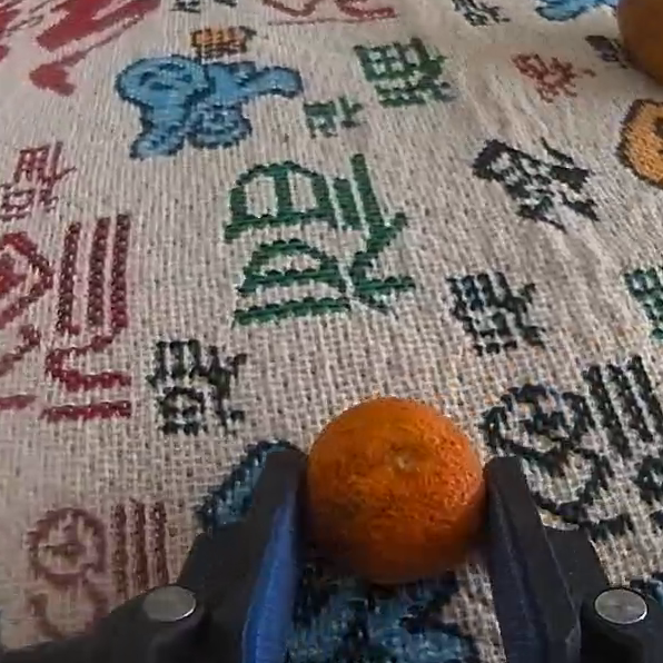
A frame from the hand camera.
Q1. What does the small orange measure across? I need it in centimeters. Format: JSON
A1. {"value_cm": 2.8}

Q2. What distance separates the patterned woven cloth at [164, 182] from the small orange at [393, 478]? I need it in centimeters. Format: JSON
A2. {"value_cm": 11.4}

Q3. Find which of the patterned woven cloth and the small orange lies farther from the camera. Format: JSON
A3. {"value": "patterned woven cloth"}

